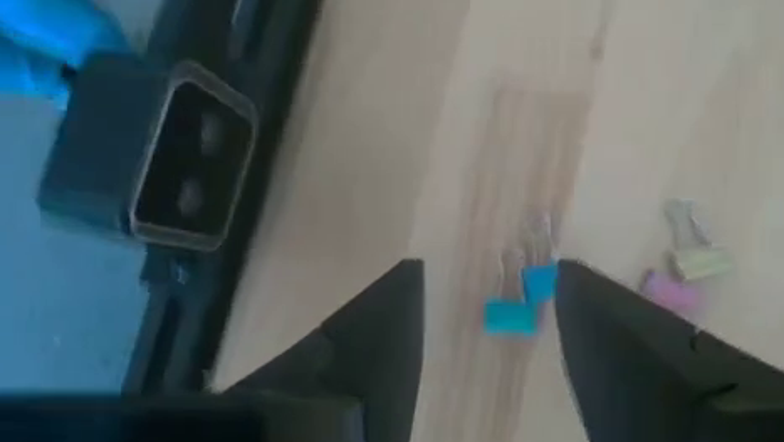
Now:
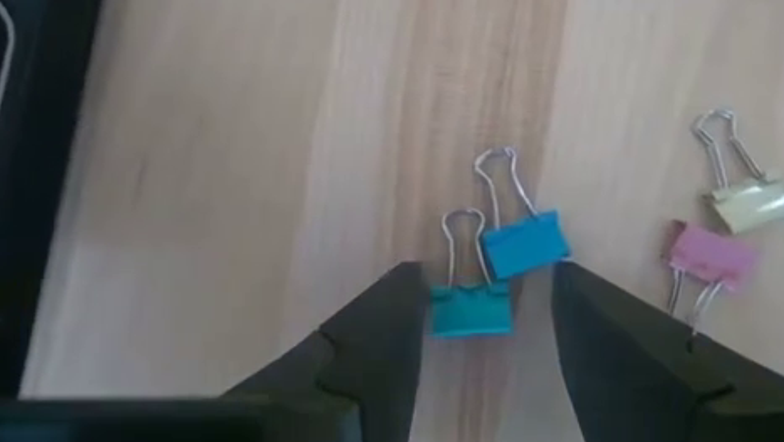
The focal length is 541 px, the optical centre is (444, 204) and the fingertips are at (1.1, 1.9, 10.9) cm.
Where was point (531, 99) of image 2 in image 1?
[559, 186]
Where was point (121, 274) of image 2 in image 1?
[294, 277]
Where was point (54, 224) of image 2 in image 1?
[250, 244]
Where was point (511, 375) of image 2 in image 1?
[530, 374]
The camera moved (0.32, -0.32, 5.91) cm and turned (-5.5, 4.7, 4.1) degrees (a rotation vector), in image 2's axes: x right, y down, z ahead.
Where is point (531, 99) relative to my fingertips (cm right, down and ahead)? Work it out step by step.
In image 1: (559, 186)
Lens distortion: small
Corrected for the turn = (559, 186) rotated by (5.5, -4.7, -4.1) degrees = (511, 128)
Shift in y = 128 − 99 = 29 px
Pixels from centre = 128 − 204 = -76 px
Depth = (focal length × move down − pixels from centre × move ahead) / shift = (541 × (-0.32) − (-76) × 5.91) / 29 = (-173.12 − (-449.16)) / 29 = 276.04 / 29 = 9.5 cm
Right of the camera = (x − centre x) × depth / focal length = (531 − 444) × 9.5 / 541 = 1.5 cm
Down from the camera = (y − centre y) × depth / focal length = (99 − 204) × 9.5 / 541 = -1.8 cm
Offset = (right, down, depth) − fingertips = (1.5, -1.8, 9.5) − (1.1, 1.9, 10.9) = (0.4, -3.7, -1.4) cm
Between the fingers? no
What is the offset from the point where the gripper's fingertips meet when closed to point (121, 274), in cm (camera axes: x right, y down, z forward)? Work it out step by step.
In image 1: (294, 277)
Lens distortion: small
Corrected for the turn = (294, 277) rotated by (5.5, -4.7, -4.1) degrees = (251, 238)
Shift in x = 251 − 121 = 130 px
Pixels from centre = 251 − 444 = -193 px
Depth = (focal length × move right − pixels from centre × move ahead) / shift = (541 × 0.32 − (-193) × 5.91) / 130 = (173.12 − (-1140.63)) / 130 = 1313.75 / 130 = 10.1 cm
Right of the camera = (x − centre x) × depth / focal length = (121 − 444) × 10.1 / 541 = -6.0 cm
Down from the camera = (y − centre y) × depth / focal length = (274 − 204) × 10.1 / 541 = 1.3 cm
Offset = (right, down, depth) − fingertips = (-6.0, 1.3, 10.1) − (1.1, 1.9, 10.9) = (-7.1, -0.6, -0.8) cm
Between the fingers? no
